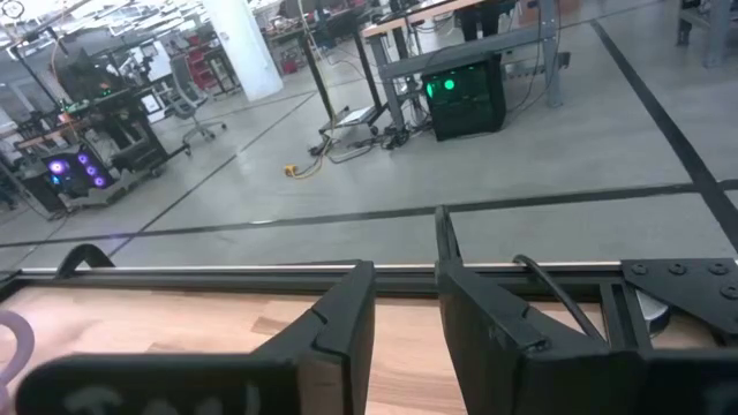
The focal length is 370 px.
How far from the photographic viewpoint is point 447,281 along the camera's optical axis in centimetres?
9.3

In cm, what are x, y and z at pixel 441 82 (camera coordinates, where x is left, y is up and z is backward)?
(-49.0, 88.0, -258.0)

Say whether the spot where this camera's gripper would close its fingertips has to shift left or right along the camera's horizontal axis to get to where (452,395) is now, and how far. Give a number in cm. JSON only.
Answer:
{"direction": "right", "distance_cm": 4.3}

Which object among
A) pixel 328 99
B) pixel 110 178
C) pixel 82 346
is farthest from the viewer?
pixel 110 178

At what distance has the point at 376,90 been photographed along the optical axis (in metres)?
3.45

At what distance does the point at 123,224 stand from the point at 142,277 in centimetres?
357.0

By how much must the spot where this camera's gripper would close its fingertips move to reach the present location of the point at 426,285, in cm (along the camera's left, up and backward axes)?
(-3.7, -4.6, -21.2)

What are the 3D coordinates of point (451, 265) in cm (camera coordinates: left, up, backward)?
(-2.2, -1.5, -10.0)

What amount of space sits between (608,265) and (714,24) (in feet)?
9.35

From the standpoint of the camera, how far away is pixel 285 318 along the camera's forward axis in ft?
1.18

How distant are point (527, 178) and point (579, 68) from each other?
1.71 m

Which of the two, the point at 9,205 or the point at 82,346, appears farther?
the point at 9,205

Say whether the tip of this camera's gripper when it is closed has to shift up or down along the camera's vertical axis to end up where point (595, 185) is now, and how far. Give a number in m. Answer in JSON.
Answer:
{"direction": "up", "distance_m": 0.131}

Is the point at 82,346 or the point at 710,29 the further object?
the point at 710,29

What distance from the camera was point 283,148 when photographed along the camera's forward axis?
385.9cm

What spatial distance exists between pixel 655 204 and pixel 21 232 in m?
5.81

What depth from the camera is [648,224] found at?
1.39 metres

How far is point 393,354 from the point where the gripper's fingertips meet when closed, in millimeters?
200

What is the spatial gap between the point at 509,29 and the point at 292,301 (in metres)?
2.85

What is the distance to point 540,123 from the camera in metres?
2.38

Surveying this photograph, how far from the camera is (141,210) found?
142.69 inches

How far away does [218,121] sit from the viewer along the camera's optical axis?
5502 millimetres

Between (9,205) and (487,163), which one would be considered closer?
(487,163)

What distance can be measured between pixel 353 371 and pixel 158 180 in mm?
4939

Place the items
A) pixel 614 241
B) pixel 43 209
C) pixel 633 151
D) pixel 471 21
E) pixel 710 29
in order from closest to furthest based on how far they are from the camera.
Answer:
1. pixel 614 241
2. pixel 633 151
3. pixel 710 29
4. pixel 471 21
5. pixel 43 209

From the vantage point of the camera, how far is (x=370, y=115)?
344.5 cm

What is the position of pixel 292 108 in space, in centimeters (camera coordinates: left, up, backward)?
(103.2, 133.7, -495.4)
